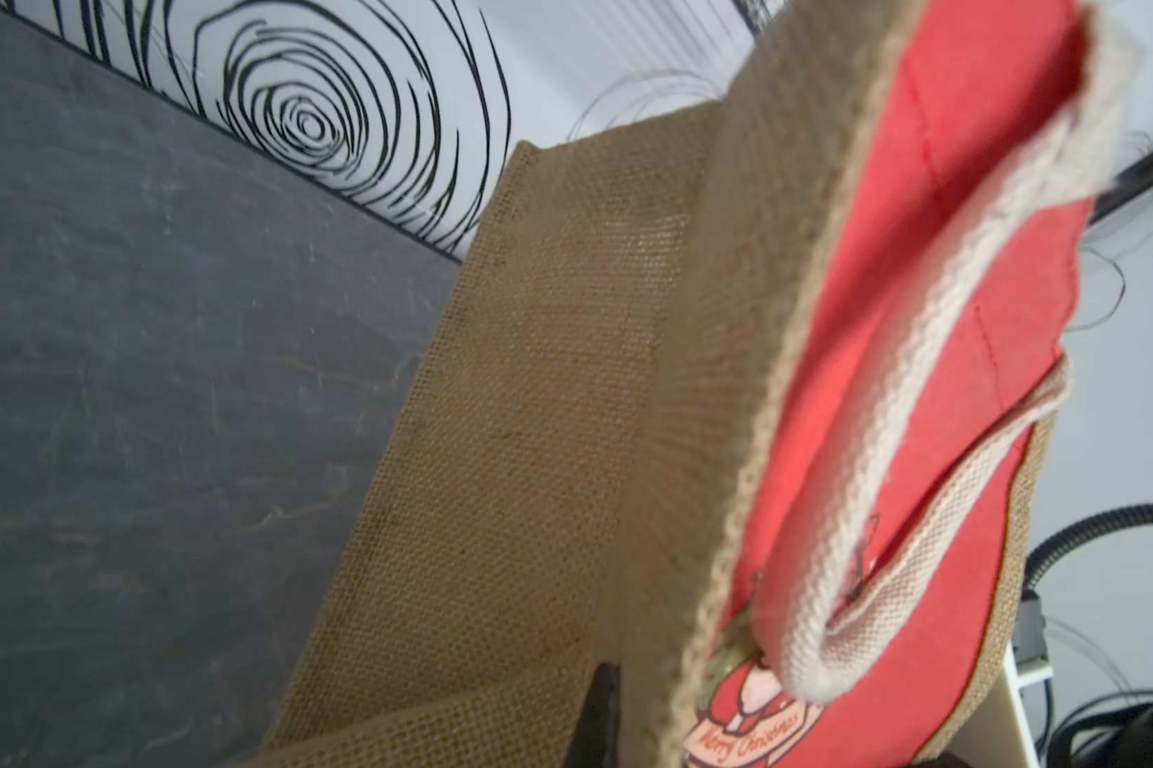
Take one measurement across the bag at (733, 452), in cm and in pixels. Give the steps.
Actual size: about 25.0 cm
Opposite edges: (444, 313), (1018, 590)
Apparent size = sqrt((1018 - 444)^2 + (590 - 313)^2) = 637 px
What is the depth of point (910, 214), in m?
0.071
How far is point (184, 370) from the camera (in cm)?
25.0
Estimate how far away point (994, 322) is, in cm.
11.3
